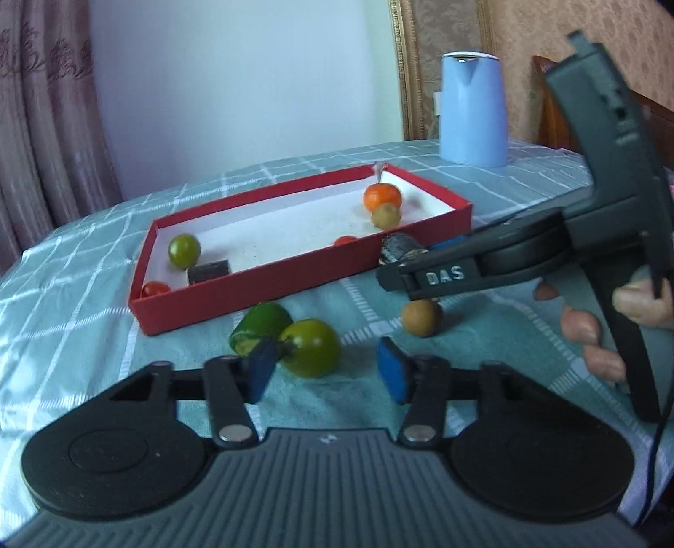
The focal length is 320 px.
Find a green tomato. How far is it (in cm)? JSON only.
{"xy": [312, 347], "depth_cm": 15.6}
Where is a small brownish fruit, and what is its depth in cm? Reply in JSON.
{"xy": [422, 316], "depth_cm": 17.8}
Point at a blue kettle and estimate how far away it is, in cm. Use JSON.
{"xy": [474, 115], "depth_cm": 49.9}
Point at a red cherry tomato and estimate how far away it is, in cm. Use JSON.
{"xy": [155, 286], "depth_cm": 22.6}
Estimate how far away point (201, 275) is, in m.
0.214
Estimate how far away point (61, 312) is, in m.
0.244
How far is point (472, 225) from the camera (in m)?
0.313
